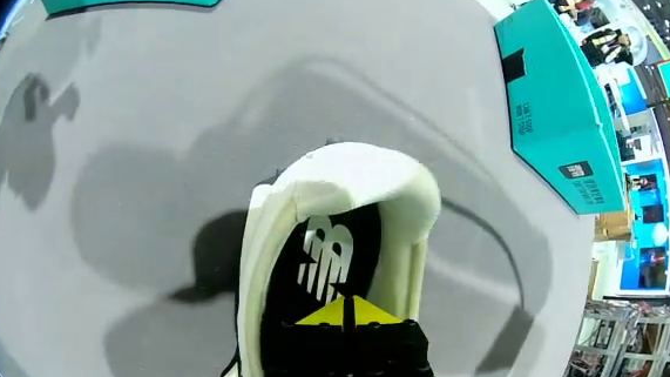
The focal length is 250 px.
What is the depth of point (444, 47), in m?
0.26
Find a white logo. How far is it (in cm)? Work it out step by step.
Pixel: (329, 246)
Opposite edges: (310, 257), (349, 264)
Apparent size = sqrt((349 - 310)**2 + (264 - 257)**2) = 40 px
True size ~ 2.3 cm
Depth = focal length * true size / apparent size = 250 * 2.3 / 40 = 14.4 cm
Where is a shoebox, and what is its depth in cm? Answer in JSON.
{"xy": [540, 87], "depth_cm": 23.8}
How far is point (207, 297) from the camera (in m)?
0.15
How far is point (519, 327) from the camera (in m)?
0.28
